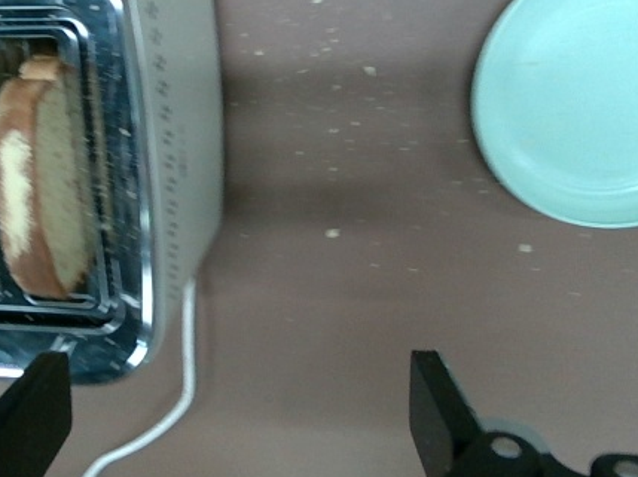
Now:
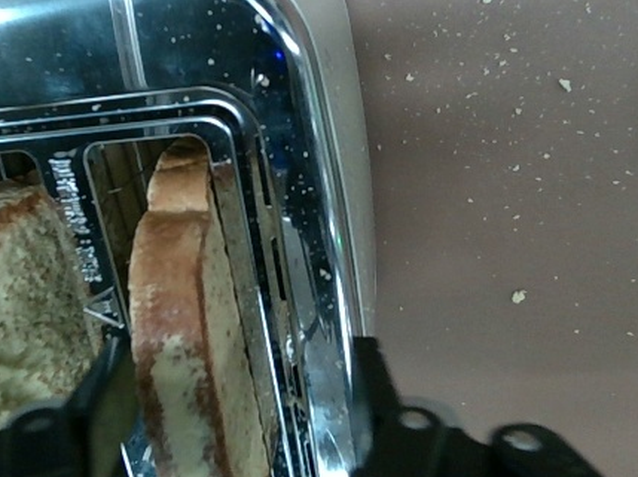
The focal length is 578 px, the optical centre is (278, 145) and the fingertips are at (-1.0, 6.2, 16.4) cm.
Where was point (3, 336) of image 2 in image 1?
out of view
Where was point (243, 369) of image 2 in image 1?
[69, 187]
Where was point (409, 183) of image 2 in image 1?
[254, 134]
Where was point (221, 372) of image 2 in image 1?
[46, 165]
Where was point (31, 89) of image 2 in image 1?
out of view
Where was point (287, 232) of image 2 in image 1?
[106, 105]
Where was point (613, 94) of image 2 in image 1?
[404, 81]
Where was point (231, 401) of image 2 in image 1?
[50, 187]
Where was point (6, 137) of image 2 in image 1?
out of view
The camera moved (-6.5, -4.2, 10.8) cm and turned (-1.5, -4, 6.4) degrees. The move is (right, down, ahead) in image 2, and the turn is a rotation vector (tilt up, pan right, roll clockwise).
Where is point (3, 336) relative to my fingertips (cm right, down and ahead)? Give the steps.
Match in image 1: out of view, so can't triangulate
Estimated depth ~ 17.1 cm
Right of the camera = (x - centre x) * depth / focal length = (3 - 278) * 17.1 / 578 = -8.1 cm
Down from the camera = (y - centre y) * depth / focal length = (336 - 145) * 17.1 / 578 = 5.7 cm
Offset = (right, down, depth) - fingertips = (-8.1, 5.7, 17.1) - (-1.0, 6.2, 16.4) = (-7.1, -0.5, 0.7) cm
Between the fingers? no
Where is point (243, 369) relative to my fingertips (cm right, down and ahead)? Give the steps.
Match in image 1: (69, 187)
Lens distortion: small
Without the rotation = (69, 187) rotated by (1.5, 4, -6.4) degrees = (119, 191)
Disparity in y = 191 - 369 = -178 px
Pixels from centre = 191 - 145 = 46 px
Depth = (focal length * move down - pixels from centre * move ahead) / disparity = (578 * (-4.2) - 46 * 10.8) / (-178) = (-2427.6 - 496.8) / (-178) = -2924.4 / (-178) = 16.4 cm
Right of the camera = (x - centre x) * depth / focal length = (243 - 278) * 16.4 / 578 = -1.0 cm
Down from the camera = (y - centre y) * depth / focal length = (369 - 145) * 16.4 / 578 = 6.4 cm
Offset = (right, down, depth) - fingertips = (-1.0, 6.4, 16.4) - (-1.0, 6.2, 16.4) = (0.0, 0.2, 0.0) cm
Between the fingers? yes
